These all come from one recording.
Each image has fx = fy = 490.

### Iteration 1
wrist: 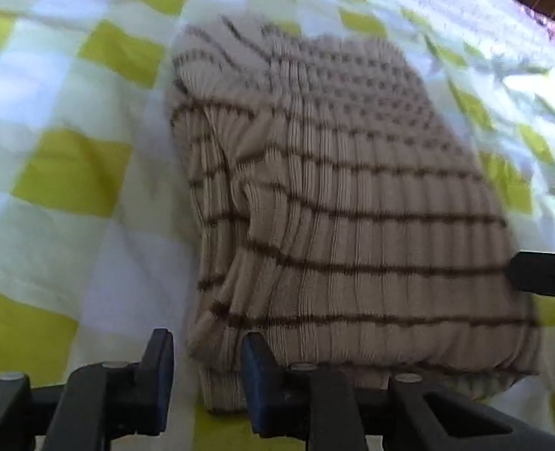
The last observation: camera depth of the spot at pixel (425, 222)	23 centimeters

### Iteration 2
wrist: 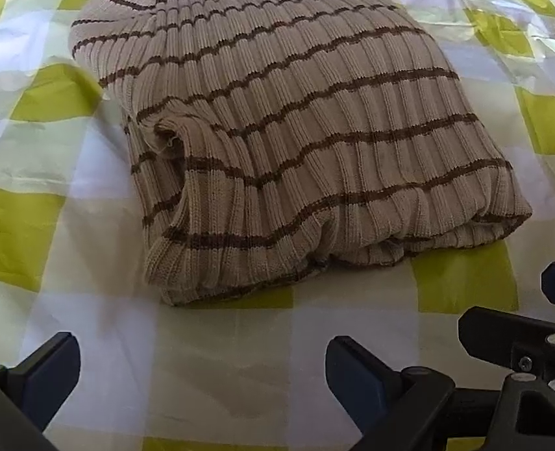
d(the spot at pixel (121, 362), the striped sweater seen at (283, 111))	12 centimeters
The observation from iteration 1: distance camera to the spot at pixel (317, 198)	22 centimeters
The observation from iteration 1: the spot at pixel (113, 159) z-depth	26 centimeters
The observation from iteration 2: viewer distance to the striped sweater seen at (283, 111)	21 centimeters
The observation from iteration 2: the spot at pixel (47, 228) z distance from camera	21 centimeters
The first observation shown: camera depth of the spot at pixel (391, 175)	24 centimeters
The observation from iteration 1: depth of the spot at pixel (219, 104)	24 centimeters
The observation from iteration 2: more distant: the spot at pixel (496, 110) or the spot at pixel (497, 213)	the spot at pixel (496, 110)
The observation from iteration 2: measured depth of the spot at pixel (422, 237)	20 centimeters
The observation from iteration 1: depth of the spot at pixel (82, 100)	27 centimeters
